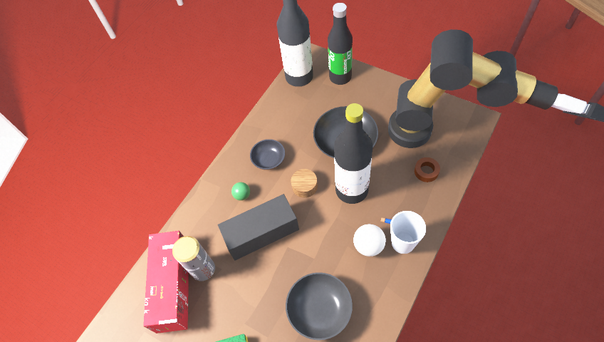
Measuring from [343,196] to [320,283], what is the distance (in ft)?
0.66

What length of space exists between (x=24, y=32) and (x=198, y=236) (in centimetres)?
199.7

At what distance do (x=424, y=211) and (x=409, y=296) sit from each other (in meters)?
0.19

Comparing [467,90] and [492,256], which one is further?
[467,90]

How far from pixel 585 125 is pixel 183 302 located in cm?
171.4

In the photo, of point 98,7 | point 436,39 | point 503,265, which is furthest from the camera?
point 98,7

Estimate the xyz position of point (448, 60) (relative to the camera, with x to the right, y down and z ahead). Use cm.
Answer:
(27.2, -20.5, 86.4)

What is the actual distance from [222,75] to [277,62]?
0.854 feet

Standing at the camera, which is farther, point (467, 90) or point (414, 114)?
point (467, 90)

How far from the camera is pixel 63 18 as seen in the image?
242.3 centimetres

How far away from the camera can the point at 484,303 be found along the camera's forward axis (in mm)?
1551

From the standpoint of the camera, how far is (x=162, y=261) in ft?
3.10

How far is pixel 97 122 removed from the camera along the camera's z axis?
2063 mm

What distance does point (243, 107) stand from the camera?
2040mm

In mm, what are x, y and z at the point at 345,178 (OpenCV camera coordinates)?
(89, 15, 960)

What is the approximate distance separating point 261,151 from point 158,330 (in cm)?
46.3

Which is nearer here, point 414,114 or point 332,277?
point 332,277

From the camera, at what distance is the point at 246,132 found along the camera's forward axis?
1.18m

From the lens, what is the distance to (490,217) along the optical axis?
5.572ft

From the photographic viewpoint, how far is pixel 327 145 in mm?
1130

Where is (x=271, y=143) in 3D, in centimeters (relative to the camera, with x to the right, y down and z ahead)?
(-7.4, -6.7, 113.4)

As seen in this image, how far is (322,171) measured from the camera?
1.10 metres

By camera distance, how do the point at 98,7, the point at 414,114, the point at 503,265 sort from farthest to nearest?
the point at 98,7
the point at 503,265
the point at 414,114
